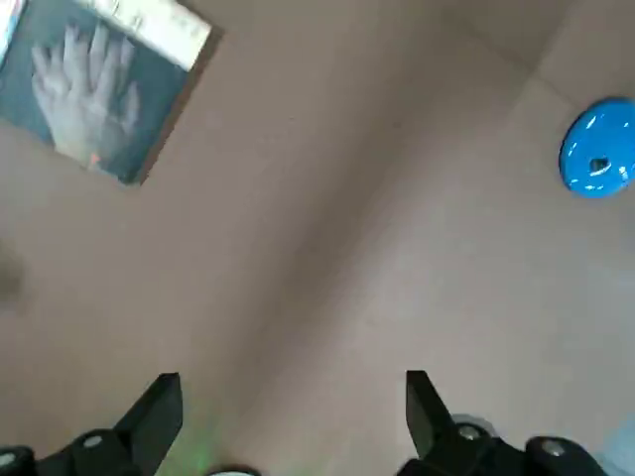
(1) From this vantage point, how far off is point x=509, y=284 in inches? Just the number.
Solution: 24.6
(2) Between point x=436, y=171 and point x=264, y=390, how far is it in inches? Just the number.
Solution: 17.1
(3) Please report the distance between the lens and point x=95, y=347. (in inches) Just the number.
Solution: 21.9
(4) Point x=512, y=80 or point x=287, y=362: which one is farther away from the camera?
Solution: point x=287, y=362
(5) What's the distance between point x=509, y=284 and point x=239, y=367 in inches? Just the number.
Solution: 17.9
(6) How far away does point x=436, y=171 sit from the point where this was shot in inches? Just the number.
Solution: 21.1
